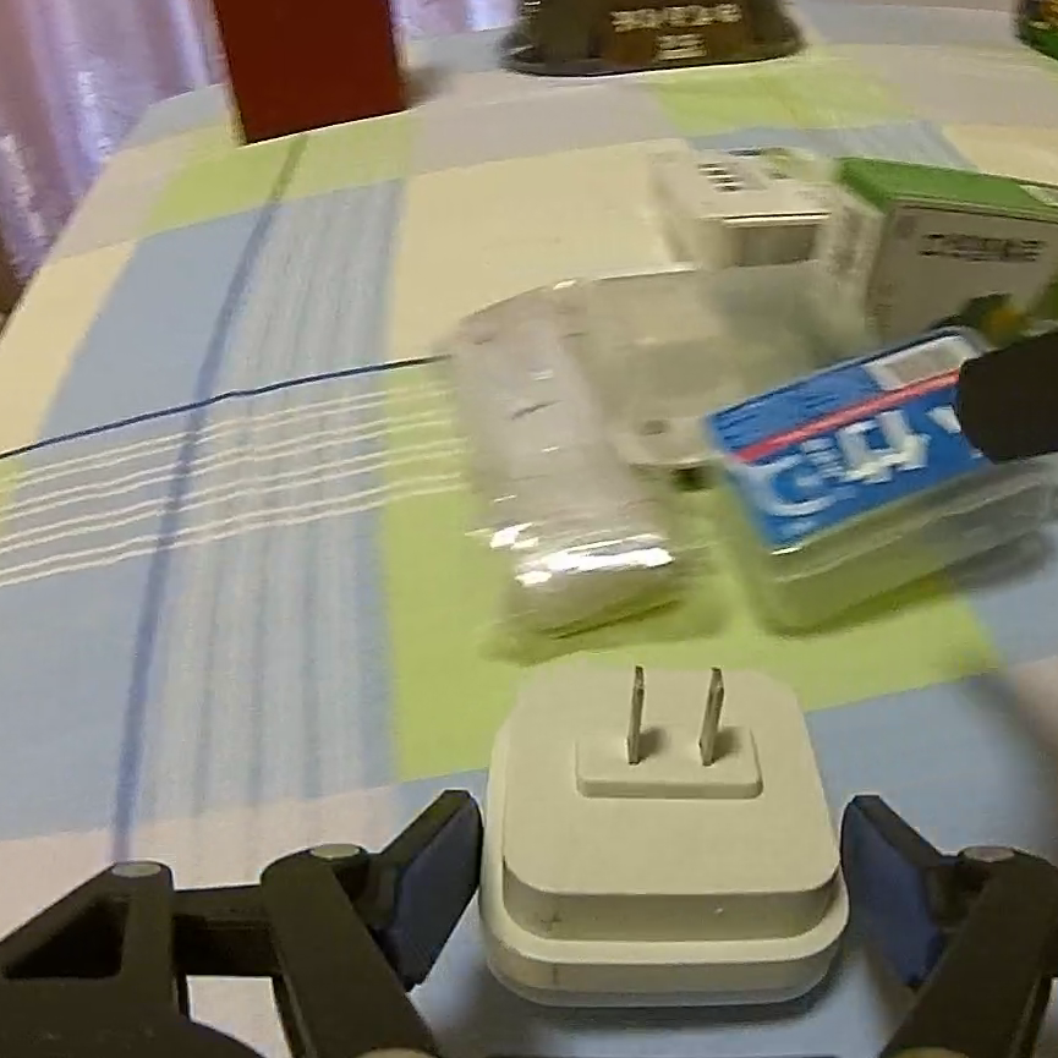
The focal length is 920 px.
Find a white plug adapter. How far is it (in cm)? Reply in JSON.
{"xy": [661, 833], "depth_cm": 13.5}
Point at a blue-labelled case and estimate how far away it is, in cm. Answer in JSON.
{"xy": [870, 469], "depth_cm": 20.8}
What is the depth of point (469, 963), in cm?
16.6
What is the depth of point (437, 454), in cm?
27.3
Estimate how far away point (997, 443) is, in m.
0.14
